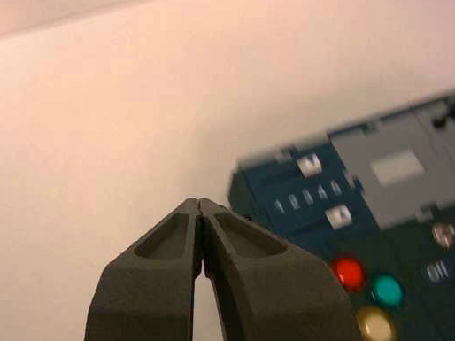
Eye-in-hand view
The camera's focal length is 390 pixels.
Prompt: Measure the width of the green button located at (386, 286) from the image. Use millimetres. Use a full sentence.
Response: The green button located at (386, 286) has a width of 25 millimetres.

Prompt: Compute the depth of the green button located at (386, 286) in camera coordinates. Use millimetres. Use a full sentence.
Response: The distance from the camera to the green button located at (386, 286) is 323 millimetres.

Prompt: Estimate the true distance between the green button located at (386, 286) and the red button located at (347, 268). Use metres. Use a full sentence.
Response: The actual distance between the green button located at (386, 286) and the red button located at (347, 268) is close to 0.033 metres.

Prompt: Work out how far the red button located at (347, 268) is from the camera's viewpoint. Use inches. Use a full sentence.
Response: The camera is separated from the red button located at (347, 268) by 13.0 inches.

